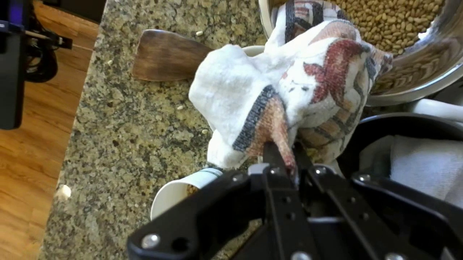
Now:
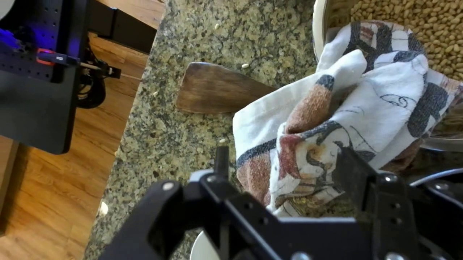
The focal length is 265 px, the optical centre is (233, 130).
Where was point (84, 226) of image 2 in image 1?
[45, 209]
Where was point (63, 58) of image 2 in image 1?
[4, 25]
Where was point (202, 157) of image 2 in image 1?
[161, 125]
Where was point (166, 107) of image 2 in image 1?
[122, 76]
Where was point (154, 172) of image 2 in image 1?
[113, 141]
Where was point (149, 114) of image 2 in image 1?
[105, 84]
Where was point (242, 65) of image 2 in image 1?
[196, 33]
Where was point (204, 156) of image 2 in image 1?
[163, 124]
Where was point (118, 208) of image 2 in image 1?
[78, 179]
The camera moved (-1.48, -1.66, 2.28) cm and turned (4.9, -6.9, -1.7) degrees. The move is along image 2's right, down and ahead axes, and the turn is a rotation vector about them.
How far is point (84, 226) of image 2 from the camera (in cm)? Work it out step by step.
Match in image 1: (45, 209)
Lens distortion: small
Without the rotation = (45, 209) rotated by (-4.9, 6.9, 1.7) degrees = (83, 222)
Disparity in y = 222 - 226 = -4 px, too small to triangulate
Estimated depth ≈ 162.9 cm
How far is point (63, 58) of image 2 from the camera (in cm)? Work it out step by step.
Match in image 1: (4, 25)
Lens distortion: small
Without the rotation = (4, 25) rotated by (-4.9, 6.9, 1.7) degrees = (63, 53)
Disparity in y = 53 - 58 = -5 px, too small to triangulate
Estimated depth ≈ 49.7 cm
